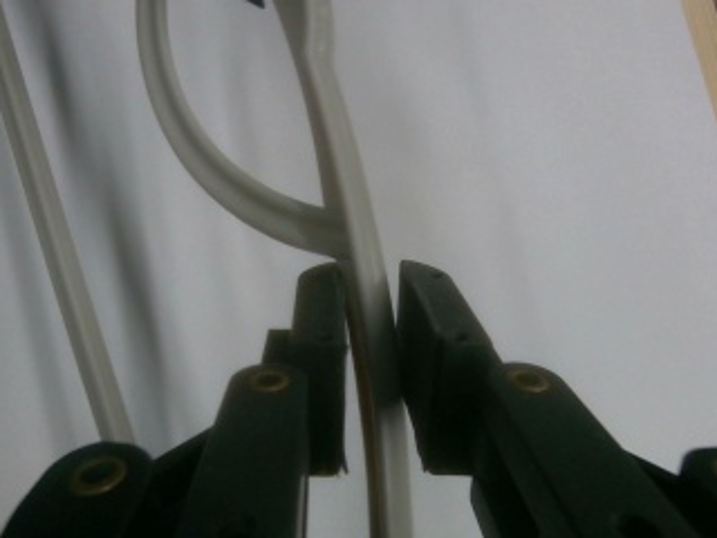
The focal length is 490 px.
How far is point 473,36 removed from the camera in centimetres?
29.1

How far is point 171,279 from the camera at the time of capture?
0.19 metres

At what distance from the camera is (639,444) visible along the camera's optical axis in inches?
11.23

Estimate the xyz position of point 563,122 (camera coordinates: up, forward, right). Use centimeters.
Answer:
(9.1, 31.2, 12.7)

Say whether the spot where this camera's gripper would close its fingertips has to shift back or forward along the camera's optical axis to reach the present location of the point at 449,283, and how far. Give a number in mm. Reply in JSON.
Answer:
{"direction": "back", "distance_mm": 19}

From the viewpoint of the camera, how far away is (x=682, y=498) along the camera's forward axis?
0.192 feet

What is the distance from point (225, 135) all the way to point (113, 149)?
0.05 meters

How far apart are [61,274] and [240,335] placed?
2.78 inches

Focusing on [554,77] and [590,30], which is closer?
[554,77]

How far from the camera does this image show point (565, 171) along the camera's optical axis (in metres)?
0.30

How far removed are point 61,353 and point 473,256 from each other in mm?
193

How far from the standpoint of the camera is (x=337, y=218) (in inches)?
3.54

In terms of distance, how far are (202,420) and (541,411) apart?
0.497 ft

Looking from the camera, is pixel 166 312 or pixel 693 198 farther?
pixel 693 198

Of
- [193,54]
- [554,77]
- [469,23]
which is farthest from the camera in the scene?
[554,77]

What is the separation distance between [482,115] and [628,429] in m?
0.20

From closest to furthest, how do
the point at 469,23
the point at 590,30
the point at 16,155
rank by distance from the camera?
the point at 16,155
the point at 469,23
the point at 590,30

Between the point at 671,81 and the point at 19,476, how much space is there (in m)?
0.46

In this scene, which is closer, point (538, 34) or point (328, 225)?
point (328, 225)

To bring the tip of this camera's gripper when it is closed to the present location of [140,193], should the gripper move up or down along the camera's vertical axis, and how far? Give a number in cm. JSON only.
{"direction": "up", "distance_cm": 3.7}

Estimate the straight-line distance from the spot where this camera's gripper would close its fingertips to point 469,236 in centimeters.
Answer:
16.0

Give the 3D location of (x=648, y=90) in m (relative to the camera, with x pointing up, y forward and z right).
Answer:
(0.126, 0.358, 0.205)

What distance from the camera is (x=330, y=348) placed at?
0.07 metres

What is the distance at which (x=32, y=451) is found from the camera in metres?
0.16

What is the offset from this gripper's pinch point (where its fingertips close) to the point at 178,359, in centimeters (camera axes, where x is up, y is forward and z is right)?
(-2.9, 7.2, -7.1)

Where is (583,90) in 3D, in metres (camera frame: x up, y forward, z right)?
(0.116, 0.327, 0.146)

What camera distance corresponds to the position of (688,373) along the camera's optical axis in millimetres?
316
